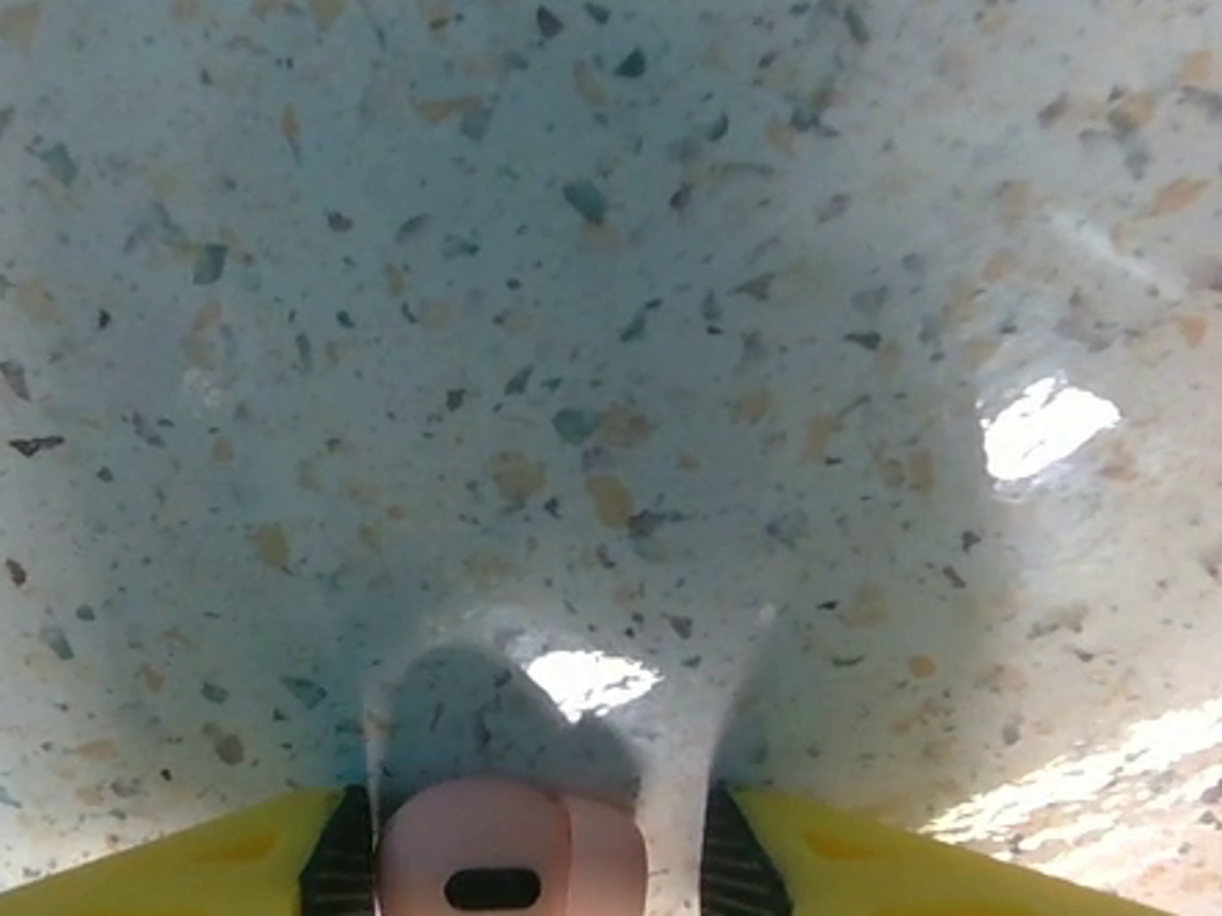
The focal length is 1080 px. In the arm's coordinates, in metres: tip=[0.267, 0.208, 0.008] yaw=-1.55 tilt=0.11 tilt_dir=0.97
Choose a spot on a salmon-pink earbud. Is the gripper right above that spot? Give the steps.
Salmon-pink earbud: pixel (478, 878)
Where the gripper would land: (538, 845)
Offset right in the picture ≈ -0.004 m
Offset up in the picture ≈ 0.003 m
Picture right, in the arm's axes = (cos(yaw), sin(yaw)) = (cos(-1.55), sin(-1.55)) = (0.021, -1.000)
Picture up, in the arm's axes = (-sin(yaw), cos(yaw)) = (1.000, 0.021)
Move = offset right × picture right + offset up × picture up = -0.004 × (0.021, -1.000) + 0.003 × (1.000, 0.021) = (0.003, 0.004) m
Goal = tip + move = (0.267, 0.208) + (0.003, 0.004) = (0.270, 0.212) m
Length of the move = √(0.003² + 0.004²) = 0.005 m
Lined up (within 0.02 m)? 0.005 < 0.02, so yes
